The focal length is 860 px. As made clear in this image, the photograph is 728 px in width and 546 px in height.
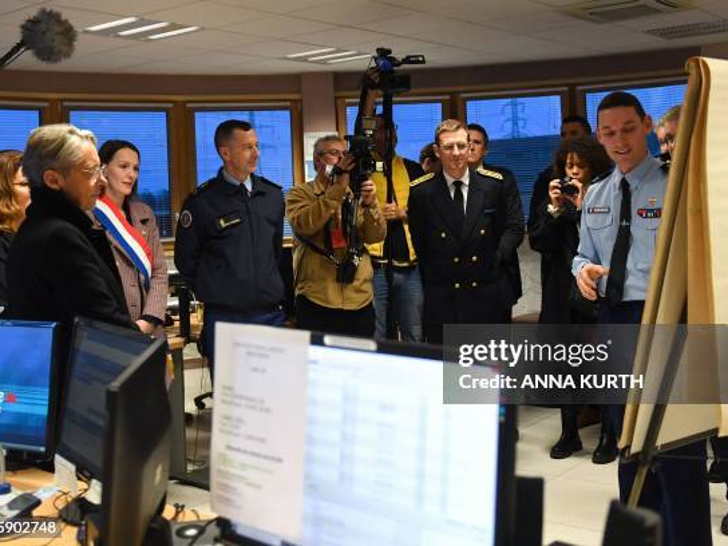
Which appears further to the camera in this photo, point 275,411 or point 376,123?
point 376,123

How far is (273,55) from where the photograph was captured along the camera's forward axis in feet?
25.0

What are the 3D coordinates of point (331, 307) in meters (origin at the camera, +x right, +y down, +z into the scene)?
(-0.15, 0.16, 3.98)

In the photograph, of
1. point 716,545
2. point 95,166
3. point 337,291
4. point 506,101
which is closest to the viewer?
point 95,166

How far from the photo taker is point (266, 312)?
393 cm

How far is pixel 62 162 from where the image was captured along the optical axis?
7.59 ft

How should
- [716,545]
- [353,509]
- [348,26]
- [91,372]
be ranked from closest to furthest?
[353,509]
[91,372]
[716,545]
[348,26]

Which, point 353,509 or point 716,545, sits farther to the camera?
point 716,545

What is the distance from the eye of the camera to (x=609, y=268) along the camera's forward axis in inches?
107

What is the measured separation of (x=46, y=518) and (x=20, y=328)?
0.47 meters

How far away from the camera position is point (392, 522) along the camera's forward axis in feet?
3.82

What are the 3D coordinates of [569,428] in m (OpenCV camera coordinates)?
(1.03, 0.78, 4.27)

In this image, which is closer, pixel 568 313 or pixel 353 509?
pixel 353 509

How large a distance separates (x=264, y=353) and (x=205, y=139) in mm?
7768

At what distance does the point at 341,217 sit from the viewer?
13.0 feet

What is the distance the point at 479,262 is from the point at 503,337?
0.47 metres

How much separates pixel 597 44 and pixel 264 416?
293 inches

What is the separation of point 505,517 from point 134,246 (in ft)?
9.29

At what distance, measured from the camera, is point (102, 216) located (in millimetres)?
3579

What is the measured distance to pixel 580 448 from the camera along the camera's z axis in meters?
4.31

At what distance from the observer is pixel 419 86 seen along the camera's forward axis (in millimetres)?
9020

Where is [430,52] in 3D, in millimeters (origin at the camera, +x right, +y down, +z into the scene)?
(611, -2032, 7903)

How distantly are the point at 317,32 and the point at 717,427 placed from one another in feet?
18.1
